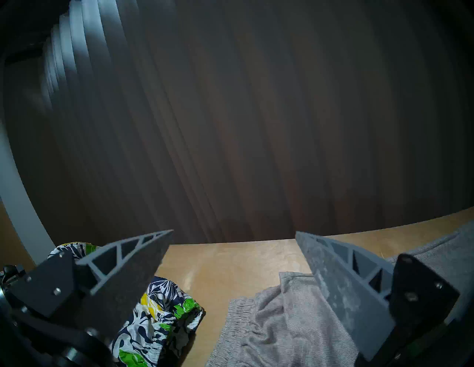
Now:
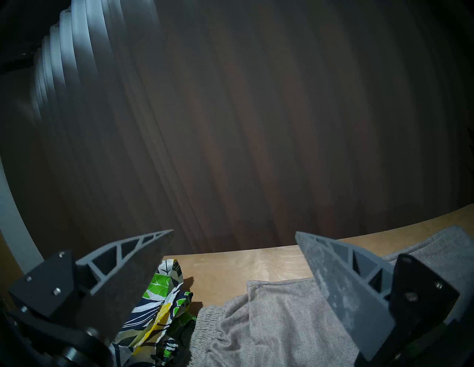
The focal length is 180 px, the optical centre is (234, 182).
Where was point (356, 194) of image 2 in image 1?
[376, 186]
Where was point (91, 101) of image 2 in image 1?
[104, 90]
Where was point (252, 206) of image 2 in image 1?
[268, 197]
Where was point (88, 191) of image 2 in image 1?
[101, 180]
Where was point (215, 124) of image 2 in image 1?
[233, 112]
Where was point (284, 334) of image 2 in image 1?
[324, 327]
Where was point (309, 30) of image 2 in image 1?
[332, 17]
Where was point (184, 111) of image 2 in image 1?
[201, 99]
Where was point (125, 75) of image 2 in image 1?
[139, 62]
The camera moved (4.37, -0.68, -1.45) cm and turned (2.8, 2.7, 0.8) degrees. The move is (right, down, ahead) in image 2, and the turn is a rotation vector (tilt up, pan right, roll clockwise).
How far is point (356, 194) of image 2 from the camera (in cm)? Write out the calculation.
In image 1: (376, 186)
Lens distortion: too large to triangulate
Estimated depth ≈ 79.5 cm
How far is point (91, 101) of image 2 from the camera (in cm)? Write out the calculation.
In image 1: (104, 90)
Lens distortion: too large to triangulate
Estimated depth ≈ 111.7 cm
